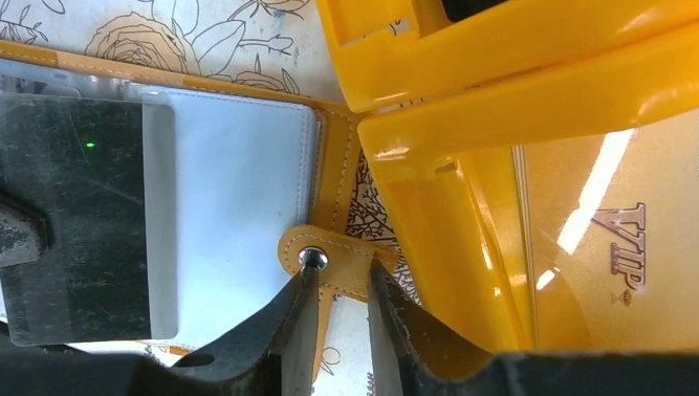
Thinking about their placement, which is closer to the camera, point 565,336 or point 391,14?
point 391,14

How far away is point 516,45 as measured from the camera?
72 mm

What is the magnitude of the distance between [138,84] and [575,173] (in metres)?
0.14

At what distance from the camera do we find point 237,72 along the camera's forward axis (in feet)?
0.47

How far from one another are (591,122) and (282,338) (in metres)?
0.06

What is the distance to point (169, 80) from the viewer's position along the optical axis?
0.15 meters

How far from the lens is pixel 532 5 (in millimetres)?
69

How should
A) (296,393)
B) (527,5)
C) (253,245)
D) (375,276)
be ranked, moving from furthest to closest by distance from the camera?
(253,245)
(375,276)
(296,393)
(527,5)

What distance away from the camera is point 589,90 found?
0.214 feet

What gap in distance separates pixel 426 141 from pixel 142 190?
0.326ft

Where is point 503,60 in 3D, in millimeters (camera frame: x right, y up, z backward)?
(25, 22, -74)

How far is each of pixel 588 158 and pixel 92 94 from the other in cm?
15.5

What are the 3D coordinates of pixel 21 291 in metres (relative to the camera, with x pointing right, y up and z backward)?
(-0.112, -0.032, -0.151)

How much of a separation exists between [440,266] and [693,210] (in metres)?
0.08

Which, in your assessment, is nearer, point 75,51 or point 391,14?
point 391,14

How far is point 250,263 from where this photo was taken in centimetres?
15.5

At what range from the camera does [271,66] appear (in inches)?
5.63

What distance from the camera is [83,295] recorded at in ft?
0.51

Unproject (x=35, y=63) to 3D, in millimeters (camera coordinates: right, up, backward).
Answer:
(-105, 45, -151)

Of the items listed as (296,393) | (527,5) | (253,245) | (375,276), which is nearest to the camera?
(527,5)

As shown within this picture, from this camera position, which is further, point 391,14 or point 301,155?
point 301,155

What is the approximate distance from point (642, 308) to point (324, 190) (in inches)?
4.22

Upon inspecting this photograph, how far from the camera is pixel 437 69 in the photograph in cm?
8.4
